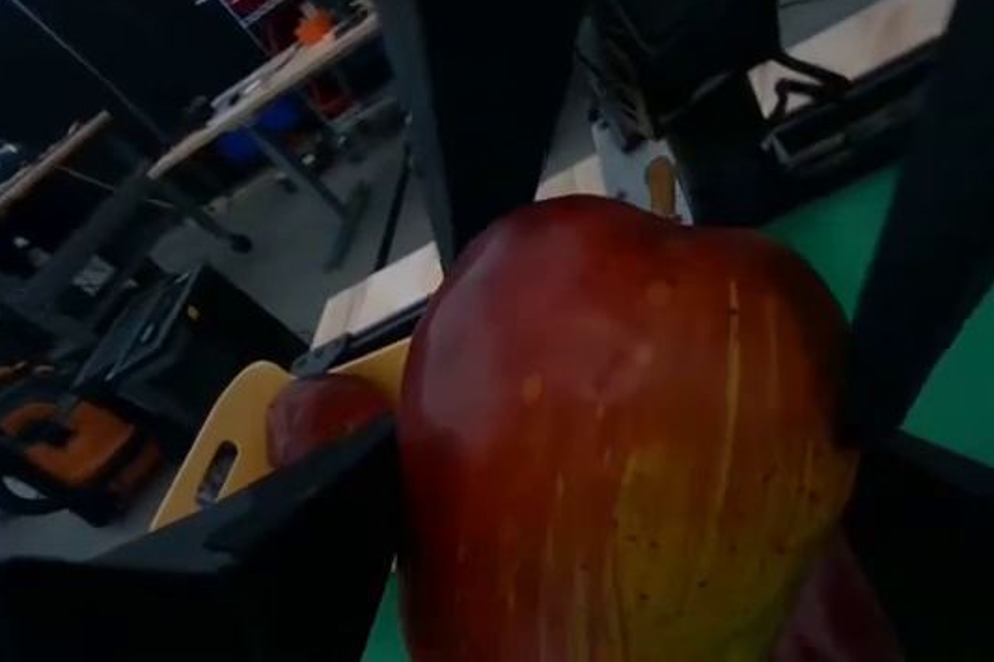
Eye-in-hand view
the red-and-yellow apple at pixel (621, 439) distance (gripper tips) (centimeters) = 3.9
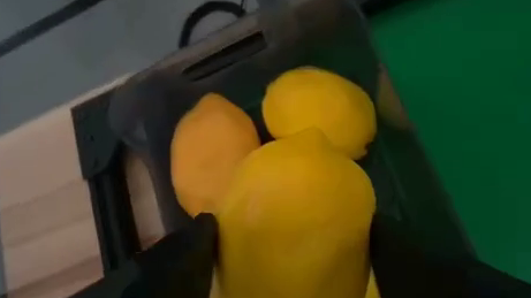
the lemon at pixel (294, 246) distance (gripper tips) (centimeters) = 1.4
